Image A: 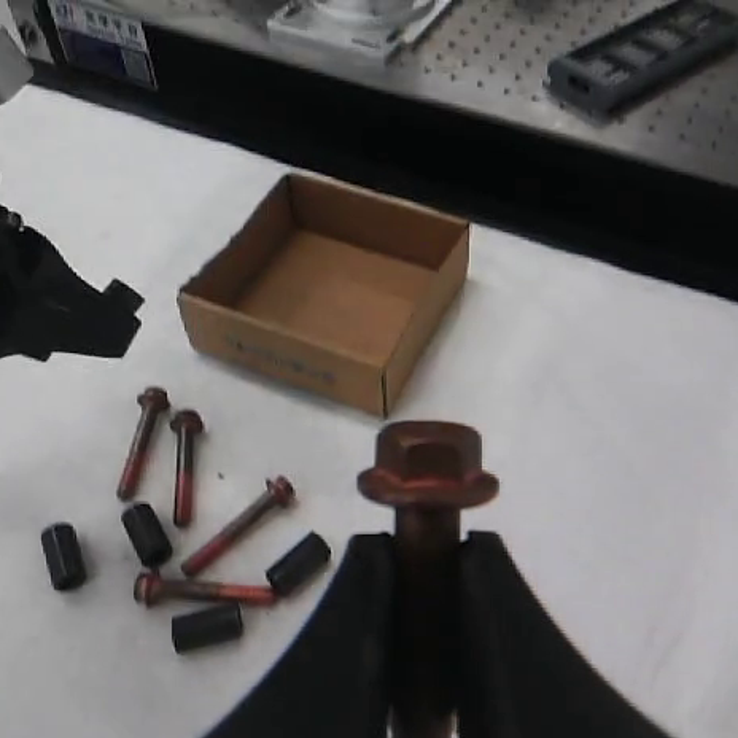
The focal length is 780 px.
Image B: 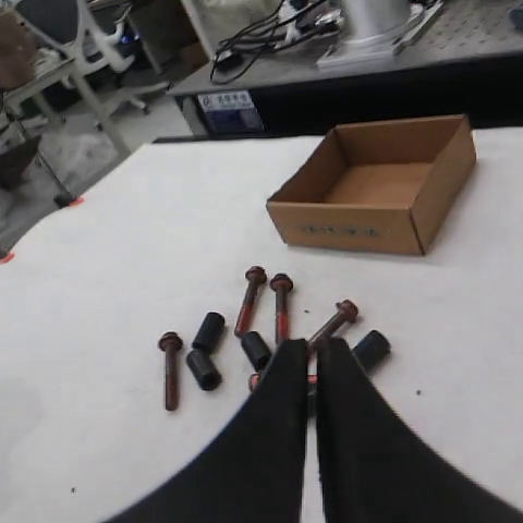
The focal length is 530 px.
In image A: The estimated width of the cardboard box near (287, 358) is 0.162 m.
